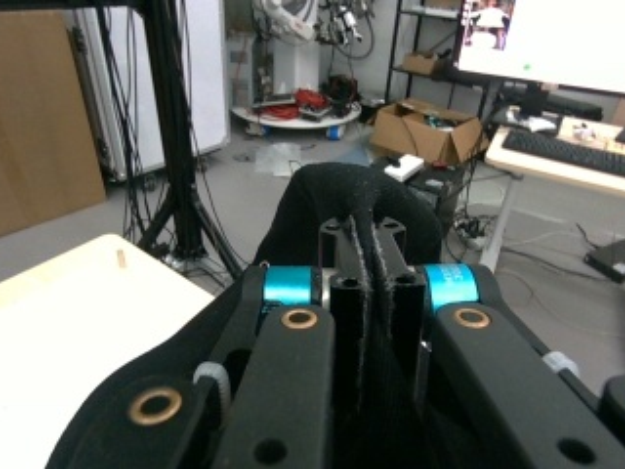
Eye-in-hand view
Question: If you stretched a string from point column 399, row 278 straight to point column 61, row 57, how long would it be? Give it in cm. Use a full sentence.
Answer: The distance separating point column 399, row 278 and point column 61, row 57 is roughly 212.4 centimeters.

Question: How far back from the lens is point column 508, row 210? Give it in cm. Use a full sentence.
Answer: From where the picture was taken, point column 508, row 210 is about 172.1 centimeters away.

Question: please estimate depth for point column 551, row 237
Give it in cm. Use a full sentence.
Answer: In this image, the depth of point column 551, row 237 is roughly 208.9 centimeters.

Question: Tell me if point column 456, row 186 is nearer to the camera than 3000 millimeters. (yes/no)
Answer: Yes

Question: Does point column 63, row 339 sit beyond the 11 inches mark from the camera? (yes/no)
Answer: Yes

